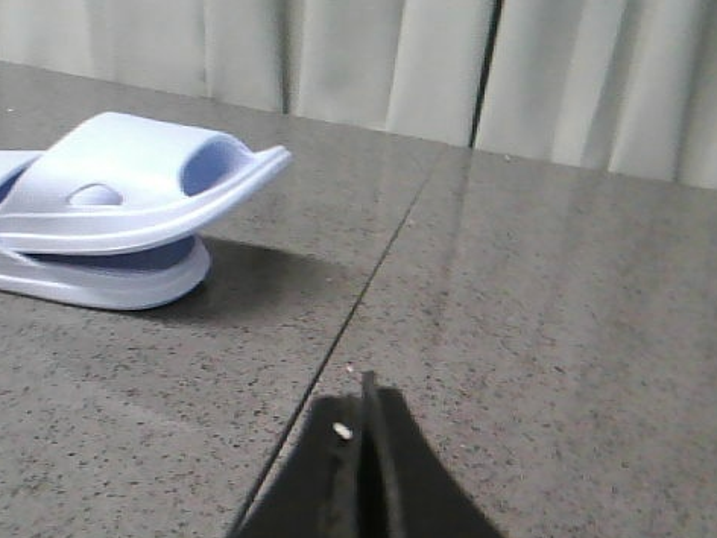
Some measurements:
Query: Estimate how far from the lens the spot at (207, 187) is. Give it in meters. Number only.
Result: 0.413
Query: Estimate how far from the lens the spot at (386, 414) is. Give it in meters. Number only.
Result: 0.104
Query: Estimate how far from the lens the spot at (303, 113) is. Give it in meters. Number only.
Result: 0.779
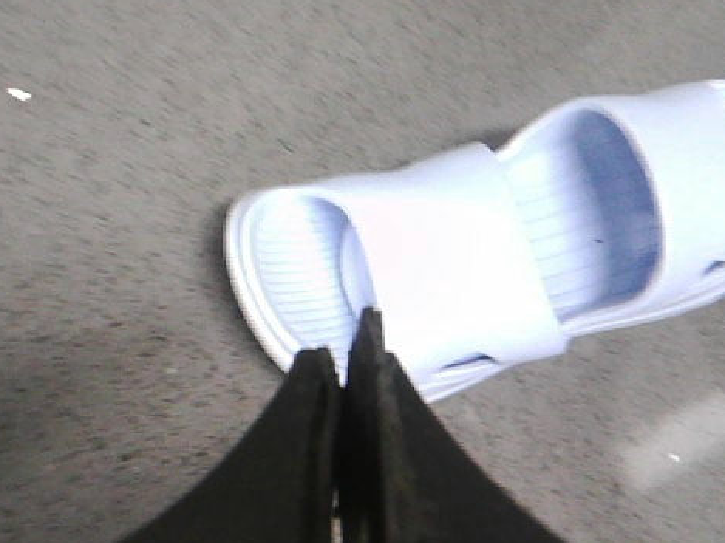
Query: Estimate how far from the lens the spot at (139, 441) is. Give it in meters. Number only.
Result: 0.276
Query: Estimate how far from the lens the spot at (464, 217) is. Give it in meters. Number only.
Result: 0.308
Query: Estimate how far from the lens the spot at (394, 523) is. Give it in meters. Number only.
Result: 0.077
